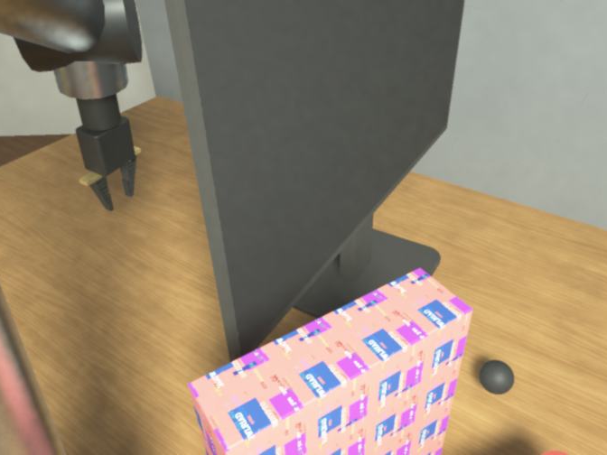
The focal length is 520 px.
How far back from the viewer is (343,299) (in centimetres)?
75.3

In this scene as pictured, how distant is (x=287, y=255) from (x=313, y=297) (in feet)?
0.750

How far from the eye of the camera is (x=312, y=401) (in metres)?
0.320

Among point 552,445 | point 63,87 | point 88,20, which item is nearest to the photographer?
point 88,20

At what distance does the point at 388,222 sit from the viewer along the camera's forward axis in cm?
91.5

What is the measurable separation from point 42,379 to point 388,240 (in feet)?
1.768

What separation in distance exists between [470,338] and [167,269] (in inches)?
18.33

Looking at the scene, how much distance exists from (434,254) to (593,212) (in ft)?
0.948

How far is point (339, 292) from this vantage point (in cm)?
76.5

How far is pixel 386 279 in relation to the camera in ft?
2.570

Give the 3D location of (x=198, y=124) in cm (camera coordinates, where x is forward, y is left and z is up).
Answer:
(36.6, 7.4, 7.2)

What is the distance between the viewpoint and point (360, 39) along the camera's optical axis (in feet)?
1.778

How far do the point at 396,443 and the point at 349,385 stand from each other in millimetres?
122

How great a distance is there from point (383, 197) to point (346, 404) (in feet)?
1.450

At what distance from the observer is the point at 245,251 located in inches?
18.45

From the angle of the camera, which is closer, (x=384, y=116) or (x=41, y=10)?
(x=41, y=10)

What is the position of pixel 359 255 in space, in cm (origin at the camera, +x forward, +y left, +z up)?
(76.1, -8.1, -4.1)

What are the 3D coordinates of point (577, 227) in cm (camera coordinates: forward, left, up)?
(88.5, -46.1, 0.1)

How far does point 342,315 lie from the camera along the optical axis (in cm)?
37.6

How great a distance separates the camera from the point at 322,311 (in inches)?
28.96

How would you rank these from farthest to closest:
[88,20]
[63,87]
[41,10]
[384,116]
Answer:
[384,116] > [63,87] > [88,20] > [41,10]

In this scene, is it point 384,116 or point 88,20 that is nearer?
point 88,20

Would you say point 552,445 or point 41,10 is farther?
point 552,445
